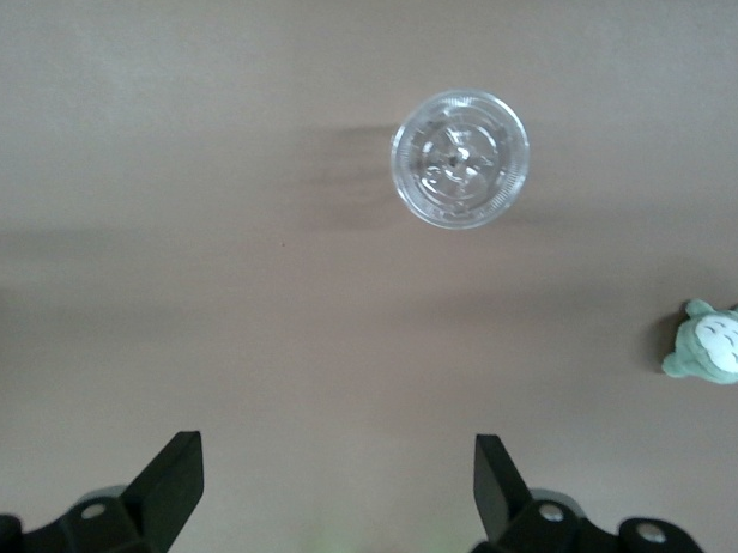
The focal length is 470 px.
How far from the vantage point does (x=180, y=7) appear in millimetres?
420

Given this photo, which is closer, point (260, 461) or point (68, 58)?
point (68, 58)

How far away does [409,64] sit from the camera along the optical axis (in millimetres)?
439

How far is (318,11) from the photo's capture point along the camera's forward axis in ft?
1.39

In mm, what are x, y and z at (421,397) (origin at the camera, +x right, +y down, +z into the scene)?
(63, 146, 558)

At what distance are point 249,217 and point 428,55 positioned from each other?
0.778 feet

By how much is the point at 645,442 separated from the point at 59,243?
731mm

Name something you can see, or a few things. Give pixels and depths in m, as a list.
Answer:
- grey-green plush (712,346): 0.477 m

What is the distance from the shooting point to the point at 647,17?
43.1 cm

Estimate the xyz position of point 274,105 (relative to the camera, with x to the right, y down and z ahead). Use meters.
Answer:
(-0.091, -0.165, 0.448)

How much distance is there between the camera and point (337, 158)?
0.47 m

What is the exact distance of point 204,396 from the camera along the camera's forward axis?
1.808 ft

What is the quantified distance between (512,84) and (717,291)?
1.108ft

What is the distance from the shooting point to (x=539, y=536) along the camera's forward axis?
0.315 feet

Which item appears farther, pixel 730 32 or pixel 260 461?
pixel 260 461

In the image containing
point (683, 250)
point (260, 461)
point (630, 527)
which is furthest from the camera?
point (260, 461)

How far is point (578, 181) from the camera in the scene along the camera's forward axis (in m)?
0.48

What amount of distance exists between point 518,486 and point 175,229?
452mm
